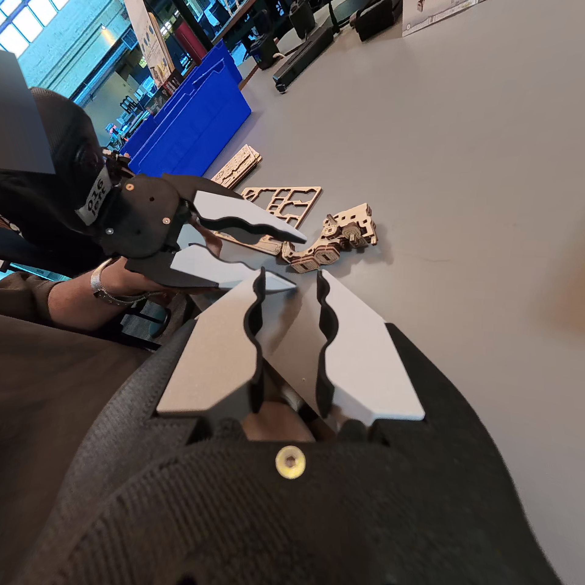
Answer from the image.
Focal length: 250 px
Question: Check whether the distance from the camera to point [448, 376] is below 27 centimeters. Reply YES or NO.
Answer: YES

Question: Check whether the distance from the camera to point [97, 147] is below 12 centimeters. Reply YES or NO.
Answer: NO

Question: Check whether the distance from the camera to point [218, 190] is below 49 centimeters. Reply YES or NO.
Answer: YES

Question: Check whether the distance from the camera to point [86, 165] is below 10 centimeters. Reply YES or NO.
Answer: NO

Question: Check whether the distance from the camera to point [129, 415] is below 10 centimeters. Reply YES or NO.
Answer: YES

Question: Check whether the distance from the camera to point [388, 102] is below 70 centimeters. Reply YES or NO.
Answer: YES

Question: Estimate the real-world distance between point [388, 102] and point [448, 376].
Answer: 29.3 centimeters

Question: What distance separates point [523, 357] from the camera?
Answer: 11.3 centimeters

